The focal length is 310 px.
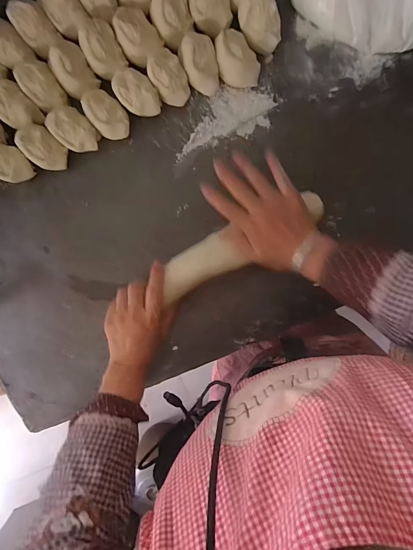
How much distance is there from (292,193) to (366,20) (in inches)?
9.92

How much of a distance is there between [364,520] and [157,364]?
0.42 metres

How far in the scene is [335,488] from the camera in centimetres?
16.5

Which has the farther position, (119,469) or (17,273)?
(17,273)

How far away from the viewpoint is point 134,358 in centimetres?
45.3

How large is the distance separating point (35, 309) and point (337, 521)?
533 mm

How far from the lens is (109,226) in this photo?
506 mm

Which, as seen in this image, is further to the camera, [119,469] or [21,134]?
[21,134]

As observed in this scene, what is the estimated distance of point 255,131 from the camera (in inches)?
18.58

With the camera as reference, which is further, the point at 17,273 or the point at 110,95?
the point at 17,273

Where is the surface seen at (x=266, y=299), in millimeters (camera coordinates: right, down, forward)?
(98, 40, 507)

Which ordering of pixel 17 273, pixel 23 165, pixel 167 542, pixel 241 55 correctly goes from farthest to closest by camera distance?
pixel 17 273 > pixel 23 165 > pixel 241 55 > pixel 167 542

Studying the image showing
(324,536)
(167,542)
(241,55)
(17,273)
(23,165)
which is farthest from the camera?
(17,273)

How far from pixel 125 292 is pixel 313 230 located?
28.4cm

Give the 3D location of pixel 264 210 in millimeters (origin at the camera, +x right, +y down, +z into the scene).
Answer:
(80, -89, 426)

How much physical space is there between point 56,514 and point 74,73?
544mm

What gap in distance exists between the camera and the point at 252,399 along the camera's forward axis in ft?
0.95

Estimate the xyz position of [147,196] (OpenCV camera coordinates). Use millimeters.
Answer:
(-95, -126, 493)

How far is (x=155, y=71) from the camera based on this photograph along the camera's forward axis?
41.9 centimetres

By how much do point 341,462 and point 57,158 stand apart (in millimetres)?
500

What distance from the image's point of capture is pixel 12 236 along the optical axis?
0.51m

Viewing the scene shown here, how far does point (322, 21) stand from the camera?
42.8 cm

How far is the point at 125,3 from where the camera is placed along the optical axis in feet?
1.37
